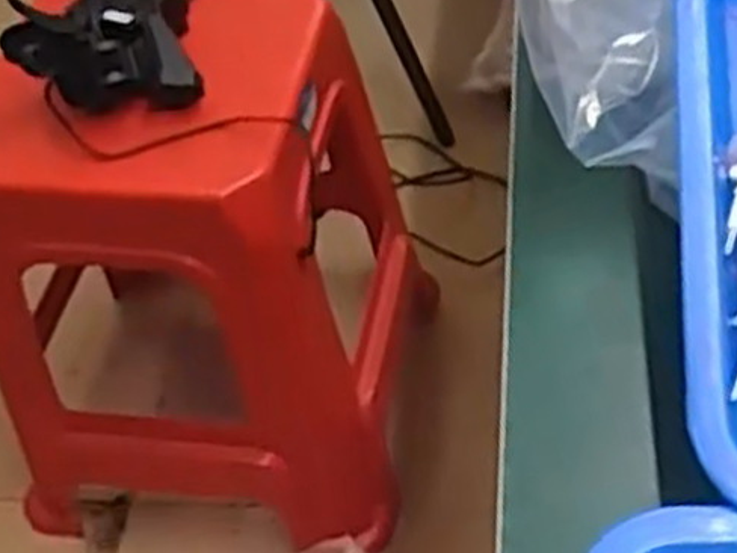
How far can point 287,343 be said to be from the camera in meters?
1.078

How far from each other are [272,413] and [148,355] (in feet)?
1.458

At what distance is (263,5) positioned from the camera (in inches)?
44.03

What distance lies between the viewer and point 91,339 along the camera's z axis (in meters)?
1.544

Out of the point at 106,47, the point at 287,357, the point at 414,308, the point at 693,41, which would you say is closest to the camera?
the point at 693,41

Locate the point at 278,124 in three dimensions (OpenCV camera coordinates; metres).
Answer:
(-0.072, -0.122, 0.959)

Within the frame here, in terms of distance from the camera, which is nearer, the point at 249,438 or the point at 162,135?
the point at 162,135

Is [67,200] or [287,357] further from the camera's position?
[287,357]

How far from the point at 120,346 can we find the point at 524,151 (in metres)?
1.113

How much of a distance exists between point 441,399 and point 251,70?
0.437 metres

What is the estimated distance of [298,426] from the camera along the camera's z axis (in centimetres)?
113.1

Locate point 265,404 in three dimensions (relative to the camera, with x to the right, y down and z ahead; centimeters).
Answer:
(-9.5, 11.7, 111.9)

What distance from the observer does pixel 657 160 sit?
0.494 metres

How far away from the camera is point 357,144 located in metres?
1.220

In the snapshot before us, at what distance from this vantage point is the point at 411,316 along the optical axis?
4.698ft

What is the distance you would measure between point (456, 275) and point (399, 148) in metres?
0.386

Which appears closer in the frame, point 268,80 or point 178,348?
point 268,80

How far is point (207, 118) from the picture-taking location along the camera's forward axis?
99.8 cm

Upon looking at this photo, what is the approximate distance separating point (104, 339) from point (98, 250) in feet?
1.829

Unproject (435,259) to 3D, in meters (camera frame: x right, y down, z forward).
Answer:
(0.081, -0.021, 1.443)

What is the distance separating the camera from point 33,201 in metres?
0.989

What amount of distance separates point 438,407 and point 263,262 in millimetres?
407

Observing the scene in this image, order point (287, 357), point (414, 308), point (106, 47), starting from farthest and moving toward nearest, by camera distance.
point (414, 308)
point (287, 357)
point (106, 47)
